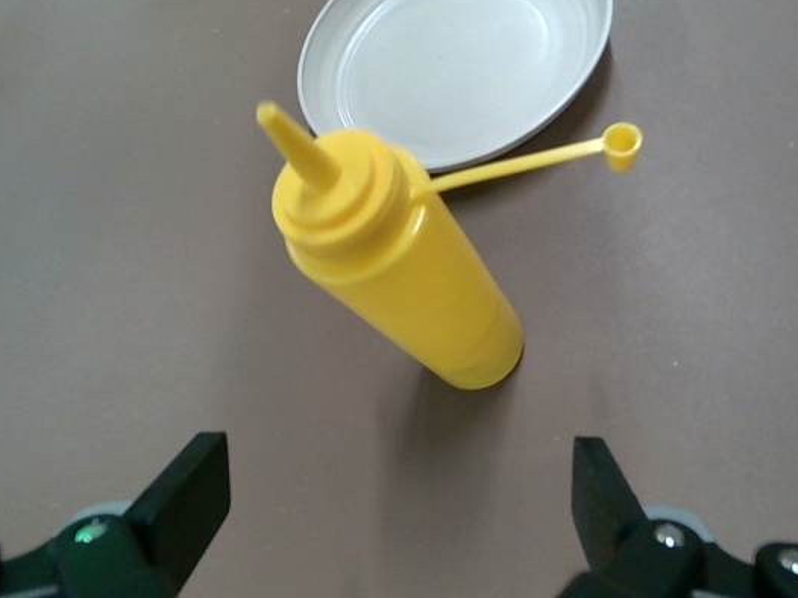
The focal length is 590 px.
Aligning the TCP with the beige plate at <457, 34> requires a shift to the right.
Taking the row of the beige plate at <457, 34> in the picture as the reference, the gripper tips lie below it.
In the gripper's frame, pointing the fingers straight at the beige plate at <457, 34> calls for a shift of 0.8 inches to the right and 6.4 inches up.
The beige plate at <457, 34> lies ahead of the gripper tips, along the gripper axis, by 9.0 inches.
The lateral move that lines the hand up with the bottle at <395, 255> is 0.1 inches to the left.
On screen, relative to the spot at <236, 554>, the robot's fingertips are higher.
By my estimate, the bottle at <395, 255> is 6.3 inches from the camera.
